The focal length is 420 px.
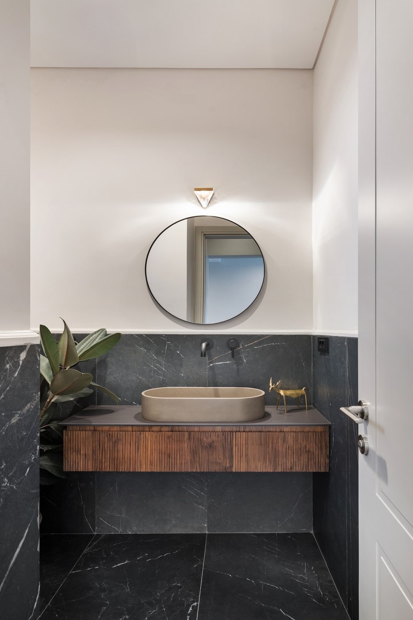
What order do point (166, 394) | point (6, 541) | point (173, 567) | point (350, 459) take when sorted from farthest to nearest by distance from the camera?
point (166, 394), point (173, 567), point (350, 459), point (6, 541)

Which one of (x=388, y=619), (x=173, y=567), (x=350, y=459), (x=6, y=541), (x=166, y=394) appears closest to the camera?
(x=388, y=619)

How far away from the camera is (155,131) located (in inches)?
104

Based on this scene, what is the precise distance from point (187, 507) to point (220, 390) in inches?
28.8

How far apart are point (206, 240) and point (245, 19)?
3.89 ft

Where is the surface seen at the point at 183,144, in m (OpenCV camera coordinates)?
(-0.15, -1.05, 2.65)

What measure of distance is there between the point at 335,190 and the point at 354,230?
0.41 m

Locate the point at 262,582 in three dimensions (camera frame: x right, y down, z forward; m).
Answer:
(0.27, 1.31, 1.98)

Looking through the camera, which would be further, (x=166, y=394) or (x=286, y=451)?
(x=166, y=394)

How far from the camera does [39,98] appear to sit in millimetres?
2661

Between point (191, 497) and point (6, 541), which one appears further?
point (191, 497)

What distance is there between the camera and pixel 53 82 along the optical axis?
2662mm

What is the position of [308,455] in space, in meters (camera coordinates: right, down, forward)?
(0.52, 0.74, 2.11)

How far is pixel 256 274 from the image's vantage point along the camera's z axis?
2613mm

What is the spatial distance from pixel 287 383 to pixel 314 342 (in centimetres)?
30

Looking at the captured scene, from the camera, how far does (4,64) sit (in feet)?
4.01

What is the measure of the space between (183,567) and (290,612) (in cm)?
58

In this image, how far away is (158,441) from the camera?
211cm

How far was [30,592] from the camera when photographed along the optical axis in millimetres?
1278

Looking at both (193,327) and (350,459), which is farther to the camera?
(193,327)

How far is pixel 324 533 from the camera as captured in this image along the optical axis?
2177mm

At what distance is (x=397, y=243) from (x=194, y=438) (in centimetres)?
149

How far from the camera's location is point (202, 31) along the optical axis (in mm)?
2320
